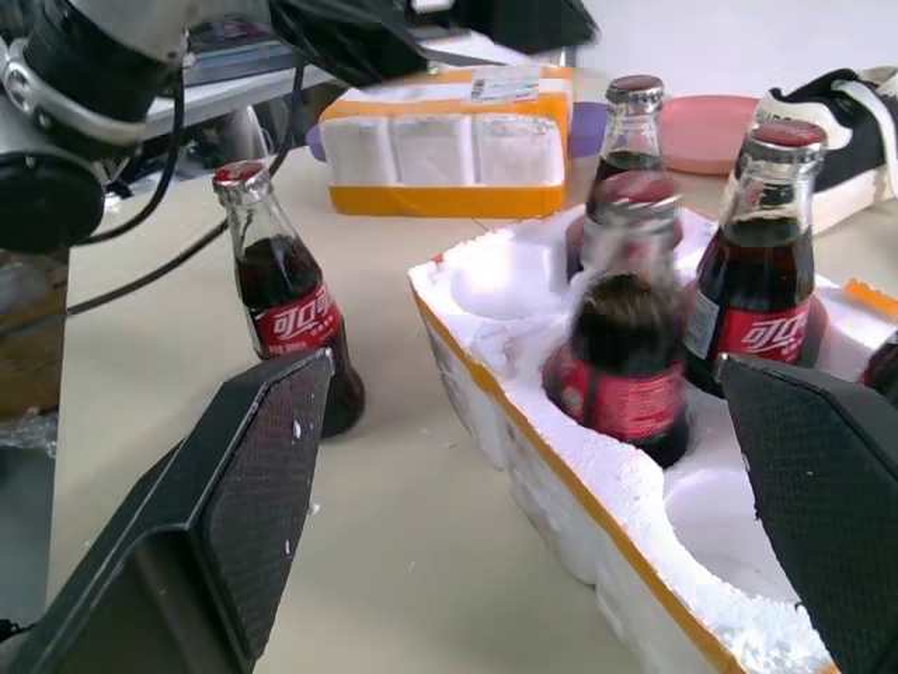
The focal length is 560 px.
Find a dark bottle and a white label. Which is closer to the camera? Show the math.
Dark bottle: pixel (612, 378), depth ≈ 22.2 cm
White label: pixel (699, 329), depth ≈ 25.7 cm
Compare the depths: 22.2 < 25.7
Answer: dark bottle
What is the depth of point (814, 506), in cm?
7.3
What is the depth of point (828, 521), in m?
0.071
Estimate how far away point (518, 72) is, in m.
0.599
